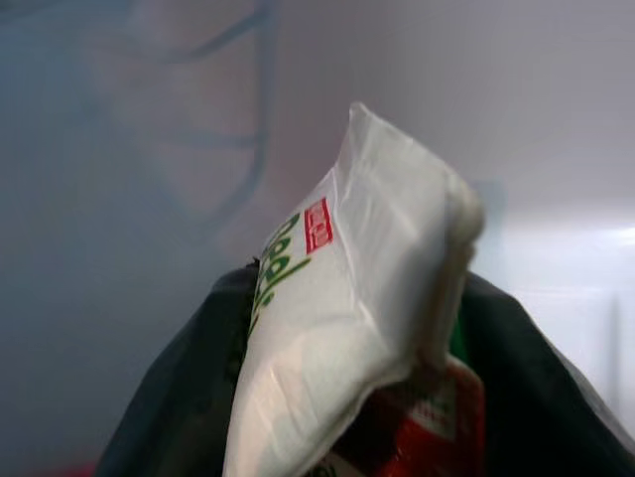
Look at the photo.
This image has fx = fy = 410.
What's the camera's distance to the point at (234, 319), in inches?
2.8
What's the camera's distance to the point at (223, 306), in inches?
2.9
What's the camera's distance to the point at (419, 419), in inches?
2.5
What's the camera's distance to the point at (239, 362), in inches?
2.6
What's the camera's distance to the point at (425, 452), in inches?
2.5
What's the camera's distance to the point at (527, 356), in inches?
2.5
